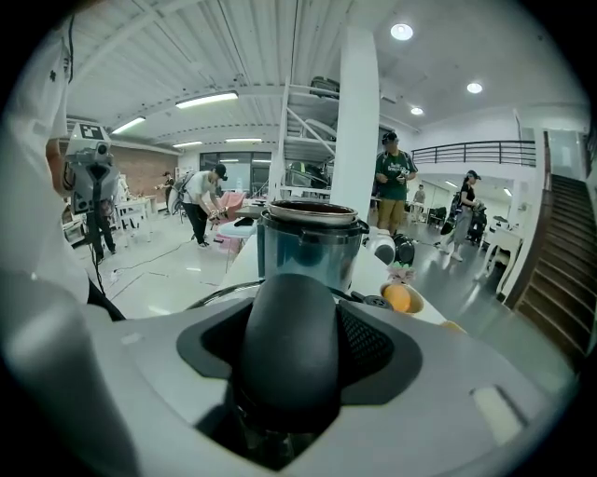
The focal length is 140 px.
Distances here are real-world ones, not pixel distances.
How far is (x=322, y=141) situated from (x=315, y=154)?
490mm

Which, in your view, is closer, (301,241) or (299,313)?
(299,313)

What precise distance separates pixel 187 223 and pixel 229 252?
104.50 inches

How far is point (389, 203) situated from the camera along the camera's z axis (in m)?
1.71

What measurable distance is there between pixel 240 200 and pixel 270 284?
134.74 inches

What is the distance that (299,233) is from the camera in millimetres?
247

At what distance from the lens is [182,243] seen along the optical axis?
7.354 ft

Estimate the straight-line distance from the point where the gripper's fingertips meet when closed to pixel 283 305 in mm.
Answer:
14

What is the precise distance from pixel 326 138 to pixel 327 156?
35.9 centimetres

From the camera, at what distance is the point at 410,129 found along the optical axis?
4.79 meters

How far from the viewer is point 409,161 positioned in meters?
1.40

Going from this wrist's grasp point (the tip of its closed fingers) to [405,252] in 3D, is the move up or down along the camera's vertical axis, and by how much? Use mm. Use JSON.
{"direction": "down", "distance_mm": 121}

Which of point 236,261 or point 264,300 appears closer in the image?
point 264,300

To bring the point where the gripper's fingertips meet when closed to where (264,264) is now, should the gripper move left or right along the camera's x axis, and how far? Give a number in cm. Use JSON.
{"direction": "left", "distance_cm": 7.2}

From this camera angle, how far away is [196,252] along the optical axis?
2.03m

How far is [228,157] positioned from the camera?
5255 mm

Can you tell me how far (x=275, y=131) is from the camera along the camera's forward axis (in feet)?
13.33

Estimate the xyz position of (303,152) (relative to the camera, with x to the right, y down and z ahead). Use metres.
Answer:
(0.062, -0.948, 1.488)

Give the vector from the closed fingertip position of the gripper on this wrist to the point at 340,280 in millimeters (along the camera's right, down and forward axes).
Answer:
(100, 48, 184)

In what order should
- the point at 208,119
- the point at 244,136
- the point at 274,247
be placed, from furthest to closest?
the point at 244,136
the point at 208,119
the point at 274,247

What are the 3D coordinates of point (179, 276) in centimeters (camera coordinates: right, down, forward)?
(-147.9, 52.1, 141.7)

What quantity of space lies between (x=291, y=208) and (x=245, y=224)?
2.709 ft

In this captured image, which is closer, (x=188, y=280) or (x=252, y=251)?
(x=252, y=251)

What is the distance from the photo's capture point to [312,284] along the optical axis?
109 millimetres

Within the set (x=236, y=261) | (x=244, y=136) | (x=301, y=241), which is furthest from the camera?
(x=244, y=136)

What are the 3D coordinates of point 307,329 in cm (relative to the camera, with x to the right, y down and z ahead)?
(0.6, 6.0, 7.9)

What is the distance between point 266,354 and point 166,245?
319.2cm
